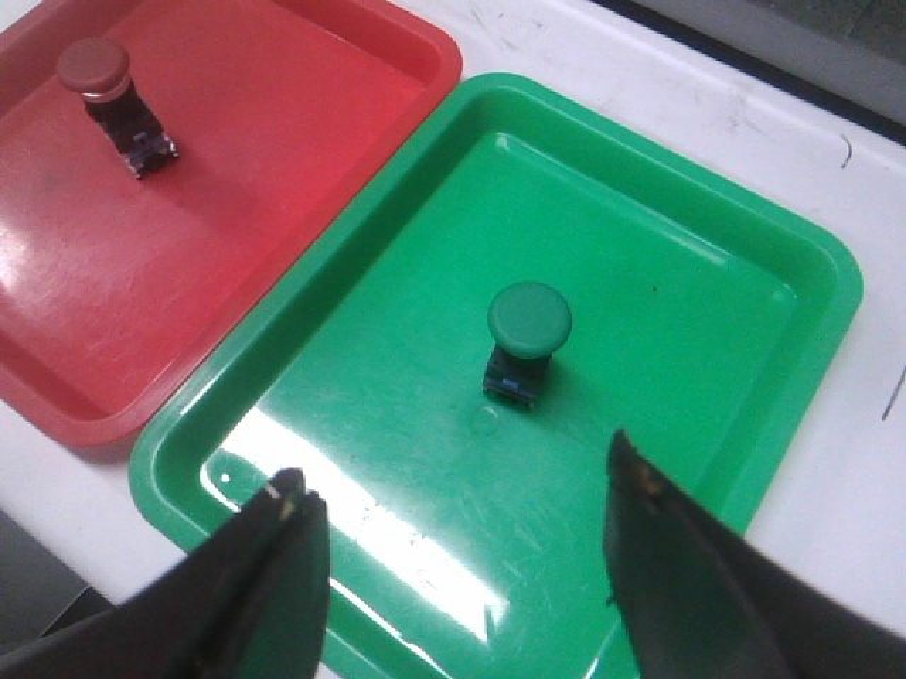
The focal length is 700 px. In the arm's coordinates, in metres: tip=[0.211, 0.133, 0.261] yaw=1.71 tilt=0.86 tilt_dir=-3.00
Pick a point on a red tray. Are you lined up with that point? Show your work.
Red tray: at (285, 99)
Going straight down, the gripper lands at: (466, 636)
Error right in the picture ≈ -0.111 m
Error up in the picture ≈ 0.322 m
Picture right, in the arm's axes = (cos(yaw), sin(yaw)) = (cos(1.71), sin(1.71)) = (-0.139, 0.990)
Picture up, in the arm's axes = (-sin(yaw), cos(yaw)) = (-0.990, -0.139)
Move = error right × picture right + error up × picture up = -0.111 × (-0.139, 0.990) + 0.322 × (-0.990, -0.139) = (-0.303, -0.155) m
New position = tip + move = (0.211, 0.133) + (-0.303, -0.155) = (-0.092, -0.022) m
Distance to move = √((-0.303)² + (-0.155)²) = 0.340 m
Lined up (within 0.02 m)? 0.340 ≥ 0.02, so no
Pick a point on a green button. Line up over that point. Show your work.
Green button: at (530, 317)
Going straight down, the gripper lands at: (466, 636)
Error right in the picture ≈ 0.031 m
Error up in the picture ≈ 0.124 m
Picture right, in the arm's axes = (cos(yaw), sin(yaw)) = (cos(1.71), sin(1.71)) = (-0.139, 0.990)
Picture up, in the arm's axes = (-sin(yaw), cos(yaw)) = (-0.990, -0.139)
Move = error right × picture right + error up × picture up = 0.031 × (-0.139, 0.990) + 0.124 × (-0.990, -0.139) = (-0.127, 0.013) m
New position = tip + move = (0.211, 0.133) + (-0.127, 0.013) = (0.084, 0.146) m
Distance to move = √((-0.127)² + 0.013²) = 0.128 m
Lined up to begin with (within 0.02 m)? 0.128 ≥ 0.02, so no
